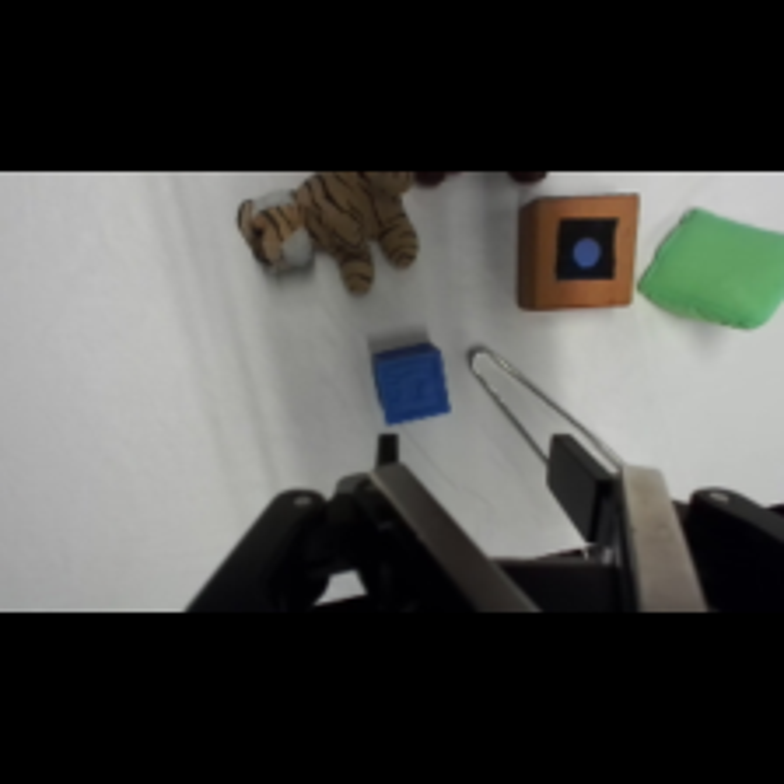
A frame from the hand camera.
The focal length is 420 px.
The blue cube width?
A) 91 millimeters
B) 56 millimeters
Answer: B)
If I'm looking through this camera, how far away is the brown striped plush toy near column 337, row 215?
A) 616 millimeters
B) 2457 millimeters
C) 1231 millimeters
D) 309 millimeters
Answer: D)
